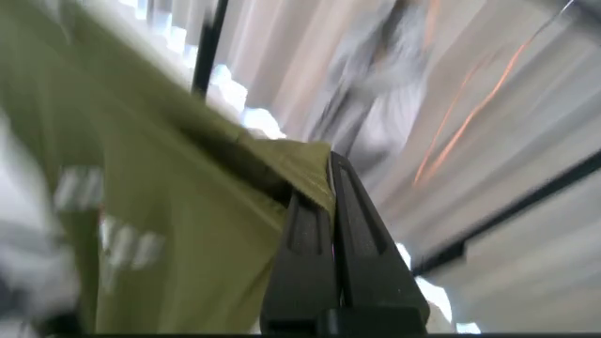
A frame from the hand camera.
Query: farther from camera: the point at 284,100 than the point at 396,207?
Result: Yes
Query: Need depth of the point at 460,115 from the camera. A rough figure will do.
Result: About 3 ft
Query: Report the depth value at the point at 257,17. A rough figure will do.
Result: About 5 ft
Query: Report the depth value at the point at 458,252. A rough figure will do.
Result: About 2 ft
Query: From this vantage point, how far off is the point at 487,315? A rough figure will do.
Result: About 4 ft
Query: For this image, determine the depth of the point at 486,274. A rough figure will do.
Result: About 4 ft
